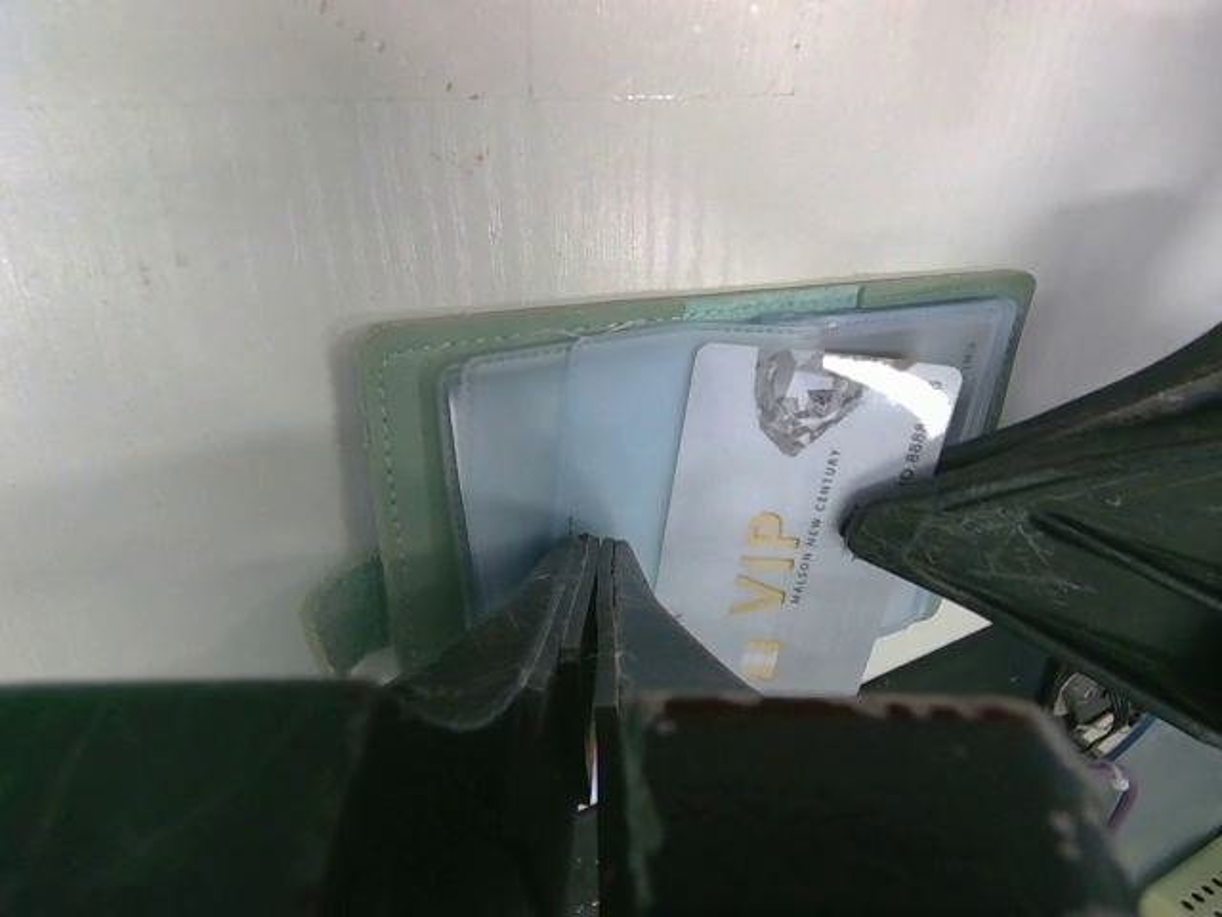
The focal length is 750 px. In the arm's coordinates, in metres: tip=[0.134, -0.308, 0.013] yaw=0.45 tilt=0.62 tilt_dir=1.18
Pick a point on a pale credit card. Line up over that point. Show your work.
Pale credit card: pixel (791, 430)
Spot straight below the gripper: (586, 536)
Offset right in the picture: about 0.041 m
Offset up in the picture: about 0.019 m
Picture right, in the arm's axes = (cos(yaw), sin(yaw)) = (cos(0.45), sin(0.45)) = (0.900, 0.435)
Picture up, in the arm's axes = (-sin(yaw), cos(yaw)) = (-0.435, 0.900)
Move = offset right * picture right + offset up * picture up = 0.041 * (0.900, 0.435) + 0.019 * (-0.435, 0.900) = (0.029, 0.035) m
Goal = tip + move = (0.134, -0.308) + (0.029, 0.035) = (0.163, -0.273) m
Distance to move = sqrt(0.029^2 + 0.035^2) = 0.045 m
Lined up before the move (within 0.02 m)? 0.045 >= 0.02, so no
